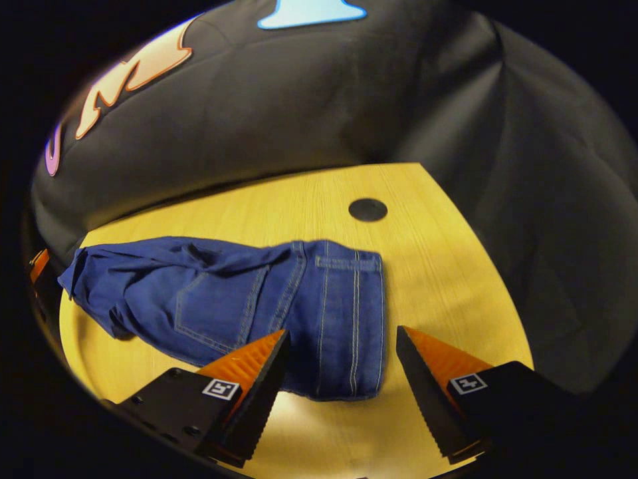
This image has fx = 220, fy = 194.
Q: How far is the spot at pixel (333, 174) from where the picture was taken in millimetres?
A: about 377 millimeters
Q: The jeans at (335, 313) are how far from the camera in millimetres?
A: about 188 millimeters
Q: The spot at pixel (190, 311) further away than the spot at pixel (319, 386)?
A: yes
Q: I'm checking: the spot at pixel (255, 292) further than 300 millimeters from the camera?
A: no
